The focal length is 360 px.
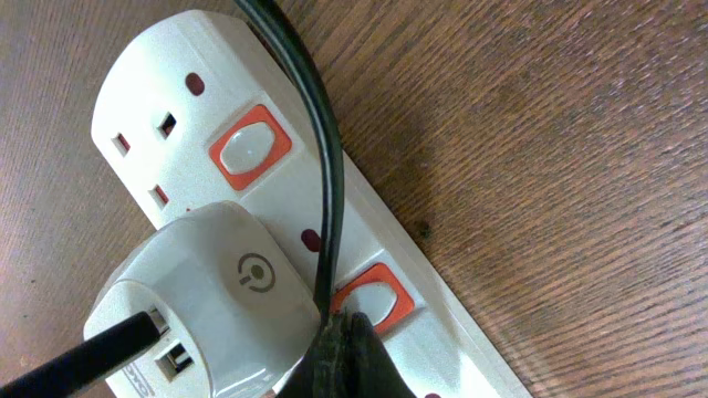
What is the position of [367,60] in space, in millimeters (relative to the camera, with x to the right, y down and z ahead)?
(5, -41, 107)

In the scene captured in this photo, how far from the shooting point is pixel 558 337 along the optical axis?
0.105 m

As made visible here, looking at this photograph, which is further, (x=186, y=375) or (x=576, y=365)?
(x=576, y=365)

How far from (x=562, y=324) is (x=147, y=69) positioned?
0.144m

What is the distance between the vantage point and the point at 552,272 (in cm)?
10.1

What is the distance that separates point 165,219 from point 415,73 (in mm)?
92

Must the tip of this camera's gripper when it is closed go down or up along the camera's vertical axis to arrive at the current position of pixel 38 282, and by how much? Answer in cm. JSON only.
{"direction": "down", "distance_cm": 2.4}

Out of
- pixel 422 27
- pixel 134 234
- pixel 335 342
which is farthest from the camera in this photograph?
pixel 134 234

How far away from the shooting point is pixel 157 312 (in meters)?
0.074

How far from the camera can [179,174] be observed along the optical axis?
0.111 m

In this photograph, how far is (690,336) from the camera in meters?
0.091

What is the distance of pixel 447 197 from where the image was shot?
0.107 meters

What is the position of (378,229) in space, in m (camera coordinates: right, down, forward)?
(0.007, 0.008, 0.093)

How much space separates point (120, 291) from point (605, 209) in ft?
0.389

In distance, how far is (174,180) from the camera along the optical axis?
112mm

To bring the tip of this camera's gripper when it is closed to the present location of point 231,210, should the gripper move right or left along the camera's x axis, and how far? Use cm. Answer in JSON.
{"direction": "left", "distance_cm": 3.0}

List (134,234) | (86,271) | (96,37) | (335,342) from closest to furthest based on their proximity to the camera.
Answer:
(335,342) → (96,37) → (134,234) → (86,271)

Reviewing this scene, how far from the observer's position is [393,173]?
0.366 ft

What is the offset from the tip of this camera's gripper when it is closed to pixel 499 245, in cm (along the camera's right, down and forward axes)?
(4.4, -2.1, 1.0)

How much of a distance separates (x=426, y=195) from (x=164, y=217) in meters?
0.086

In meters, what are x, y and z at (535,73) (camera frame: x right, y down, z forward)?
(0.047, -0.031, 0.090)

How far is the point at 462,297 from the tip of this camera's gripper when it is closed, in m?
0.040

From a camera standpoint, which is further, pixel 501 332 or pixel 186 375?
pixel 501 332

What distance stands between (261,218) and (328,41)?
57mm

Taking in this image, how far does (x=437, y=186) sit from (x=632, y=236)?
0.167 feet

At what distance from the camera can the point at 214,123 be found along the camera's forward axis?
0.101m
